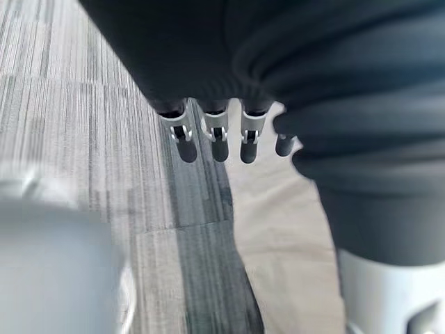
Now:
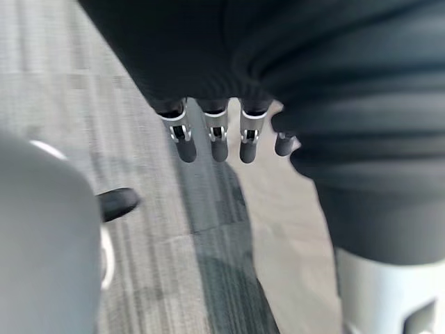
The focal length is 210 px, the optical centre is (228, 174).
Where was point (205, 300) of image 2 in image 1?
[182, 297]
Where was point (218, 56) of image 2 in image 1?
on the gripper
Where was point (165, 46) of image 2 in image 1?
on the gripper
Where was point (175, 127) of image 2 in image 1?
on the gripper
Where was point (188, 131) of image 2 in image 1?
on the gripper
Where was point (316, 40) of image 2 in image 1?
on the gripper
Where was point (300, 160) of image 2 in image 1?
on the gripper
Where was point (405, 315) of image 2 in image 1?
on the gripper
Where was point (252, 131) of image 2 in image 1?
on the gripper
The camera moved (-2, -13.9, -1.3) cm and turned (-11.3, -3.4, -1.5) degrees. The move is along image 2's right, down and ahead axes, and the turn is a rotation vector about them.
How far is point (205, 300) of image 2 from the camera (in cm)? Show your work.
Same point in image 1: (182, 297)
Lens distortion: small
With the camera's turn undone = (182, 297) rotated by (11.3, 3.4, 1.5) degrees = (196, 245)
Disparity in y = 245 - 300 = -55 px
Pixels from centre = 245 - 174 = 71 px
Depth = (focal length × move down - pixels from centre × move ahead) / disparity = (210 × (-13.9) - 71 × (-1.3)) / (-55) = (-2919 - (-92.3)) / (-55) = -2826.7 / (-55) = 51.4 cm
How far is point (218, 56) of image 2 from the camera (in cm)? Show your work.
Same point in image 1: it moves with the camera, so can't triangulate
Depth ≈ 6.9 cm
